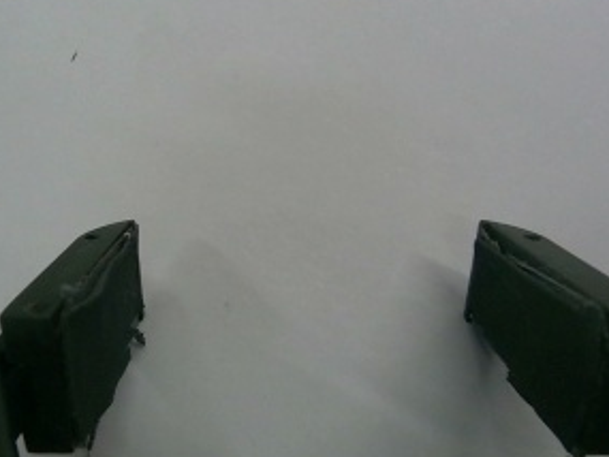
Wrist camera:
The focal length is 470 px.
the surface at (481, 368)-to-surface at (287, 105) depth gap (inches) = 1.3
Distance (the surface at (142, 48), the surface at (407, 355)) (inches) = 4.7
distance from camera to the surface at (407, 355) (inches) = 4.1
the surface at (428, 82) range from camera (inches) = 5.7
the surface at (334, 101) observed depth (inches) = 5.4
the surface at (306, 22) range from camera (inches) = 6.1
the surface at (142, 48) z distance from camera (inches) = 5.7
the surface at (287, 105)–the surface at (428, 82) distance (inches) = 1.7
